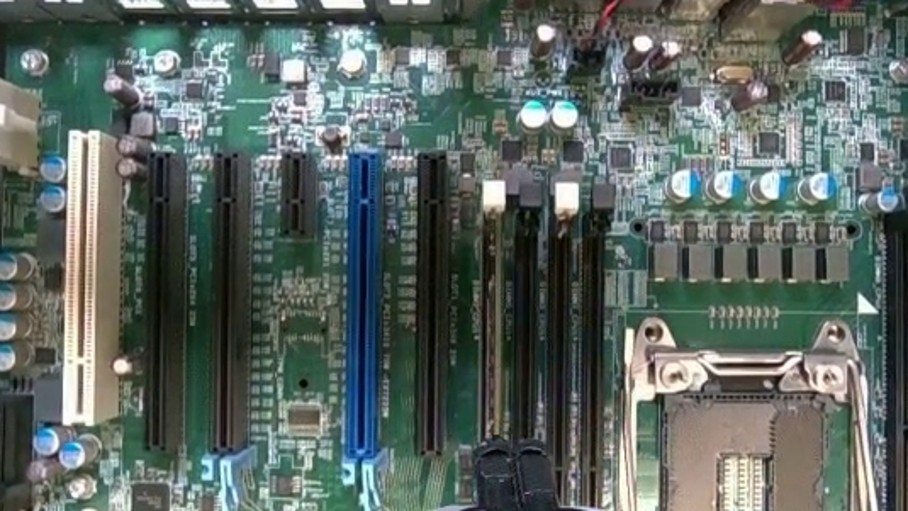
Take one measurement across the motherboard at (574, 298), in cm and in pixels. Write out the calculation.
True size ≈ 26.8 cm
Endpoints: (4, 339), (882, 277)
Size in the image = √((882 - 4)² + (339 - 277)²) = 880 px
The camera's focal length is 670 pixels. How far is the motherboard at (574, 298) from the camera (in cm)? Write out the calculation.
Depth = focal length × true size / size in the image = 670 × 26.8 / 880 = 20.4 cm
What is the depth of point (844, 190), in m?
0.205
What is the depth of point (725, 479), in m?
0.202
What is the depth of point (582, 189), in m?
0.205
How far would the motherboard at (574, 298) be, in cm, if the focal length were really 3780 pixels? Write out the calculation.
Depth = focal length × true size / size in the image = 3780 × 26.8 / 880 = 115.1 cm
